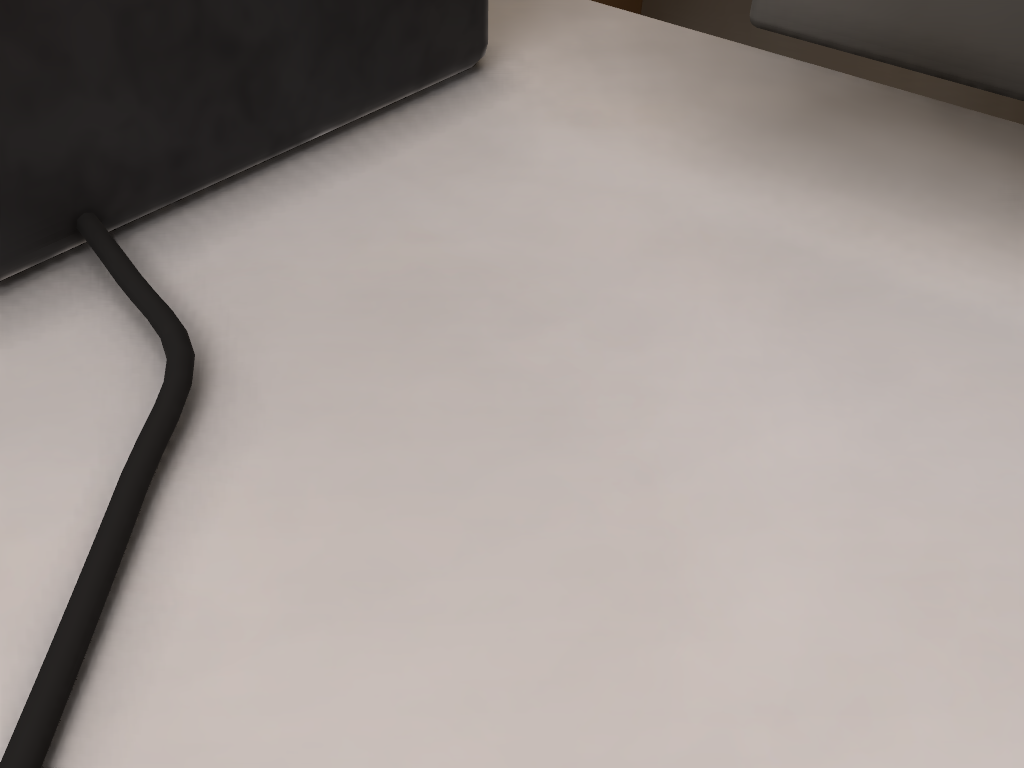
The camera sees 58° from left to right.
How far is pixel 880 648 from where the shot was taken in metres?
0.321

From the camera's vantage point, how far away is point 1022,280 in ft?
1.628

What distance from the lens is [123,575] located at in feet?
1.102

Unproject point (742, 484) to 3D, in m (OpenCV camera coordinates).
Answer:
(0.095, 0.041, 0.378)

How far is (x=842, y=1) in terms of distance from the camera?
27.93 inches

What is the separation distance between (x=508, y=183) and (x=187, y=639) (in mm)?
341

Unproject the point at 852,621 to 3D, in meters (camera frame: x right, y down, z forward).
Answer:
(0.122, 0.085, 0.329)

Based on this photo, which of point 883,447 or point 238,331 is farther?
point 238,331

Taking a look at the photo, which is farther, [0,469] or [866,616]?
[0,469]

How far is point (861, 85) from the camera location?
0.687 meters

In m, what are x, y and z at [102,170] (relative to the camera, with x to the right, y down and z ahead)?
(-0.211, -0.110, 0.475)

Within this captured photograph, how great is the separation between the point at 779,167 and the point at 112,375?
16.22 inches

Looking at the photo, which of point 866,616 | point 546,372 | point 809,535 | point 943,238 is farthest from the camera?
point 943,238

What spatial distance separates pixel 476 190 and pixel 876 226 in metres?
0.235

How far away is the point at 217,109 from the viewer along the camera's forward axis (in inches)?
20.23

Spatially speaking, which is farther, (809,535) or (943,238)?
(943,238)

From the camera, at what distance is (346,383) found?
16.49 inches

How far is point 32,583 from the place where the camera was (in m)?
0.332

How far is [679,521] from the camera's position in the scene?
0.362m

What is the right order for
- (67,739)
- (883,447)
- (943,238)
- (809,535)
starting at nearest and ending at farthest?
(67,739)
(809,535)
(883,447)
(943,238)

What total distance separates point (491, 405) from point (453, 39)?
343 mm

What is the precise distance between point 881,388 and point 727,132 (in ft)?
0.859

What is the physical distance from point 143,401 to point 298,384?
0.220ft
